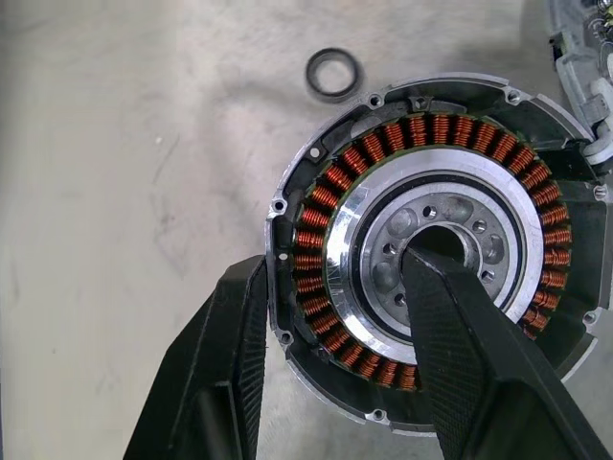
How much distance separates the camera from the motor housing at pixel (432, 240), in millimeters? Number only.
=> 107
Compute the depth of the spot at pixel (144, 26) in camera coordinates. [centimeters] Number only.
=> 15
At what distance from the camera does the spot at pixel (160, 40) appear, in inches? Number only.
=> 6
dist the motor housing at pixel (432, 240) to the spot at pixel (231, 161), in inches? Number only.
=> 3
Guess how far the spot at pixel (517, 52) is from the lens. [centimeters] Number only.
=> 13
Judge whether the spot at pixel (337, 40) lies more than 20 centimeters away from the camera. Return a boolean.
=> False
